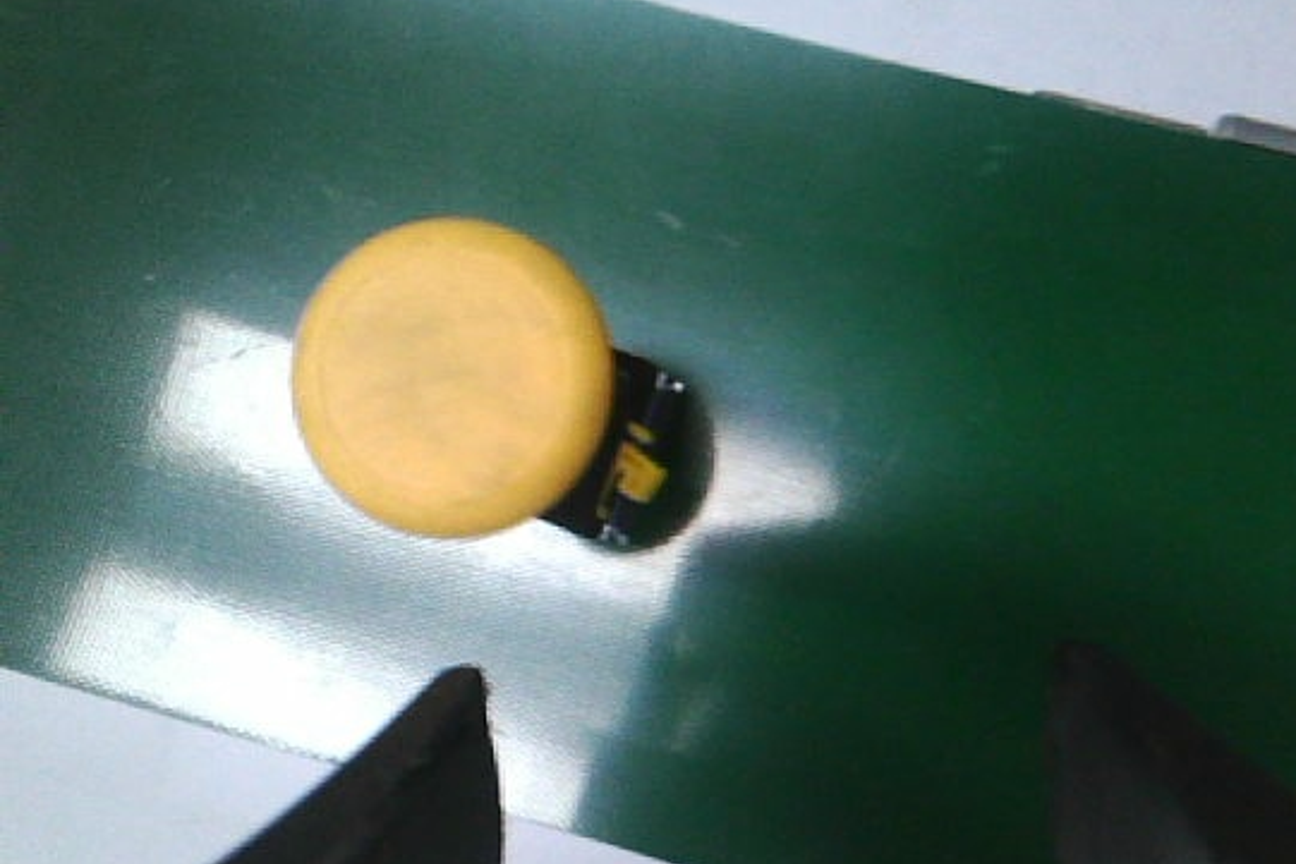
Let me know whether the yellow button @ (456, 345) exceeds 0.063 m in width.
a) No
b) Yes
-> a)
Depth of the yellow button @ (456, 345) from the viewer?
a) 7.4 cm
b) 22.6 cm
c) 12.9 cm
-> c)
